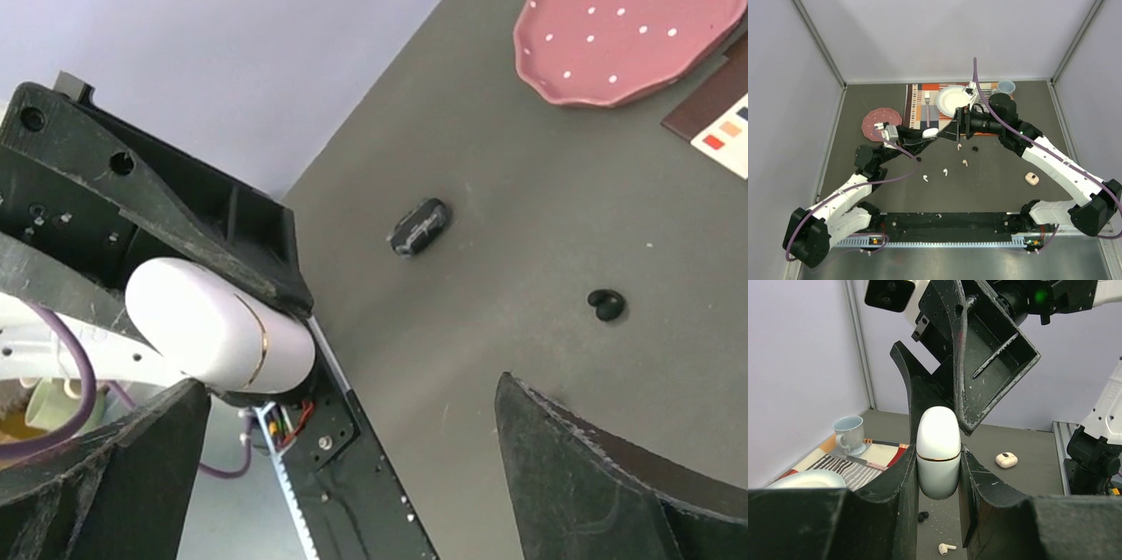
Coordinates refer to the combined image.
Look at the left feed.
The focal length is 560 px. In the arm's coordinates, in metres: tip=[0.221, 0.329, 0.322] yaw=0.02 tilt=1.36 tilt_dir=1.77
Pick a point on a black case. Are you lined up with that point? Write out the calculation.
Black case: pixel (419, 225)
Where the gripper would land if it went straight down: (648, 491)
Gap right in the image: about -0.152 m
Gap up in the image: about 0.255 m
Image right, in the arm's axes = (cos(yaw), sin(yaw)) = (cos(0.02), sin(0.02)) = (1.000, 0.020)
Image up, in the arm's axes = (-sin(yaw), cos(yaw)) = (-0.020, 1.000)
Move = gap right * image right + gap up * image up = -0.152 * (1.000, 0.020) + 0.255 * (-0.020, 1.000) = (-0.157, 0.252) m
New position = tip + move = (0.221, 0.329) + (-0.157, 0.252) = (0.064, 0.581) m
Length of the move = sqrt((-0.157)^2 + 0.252^2) = 0.297 m
Lined up (within 0.02 m)? 0.297 >= 0.02, so no
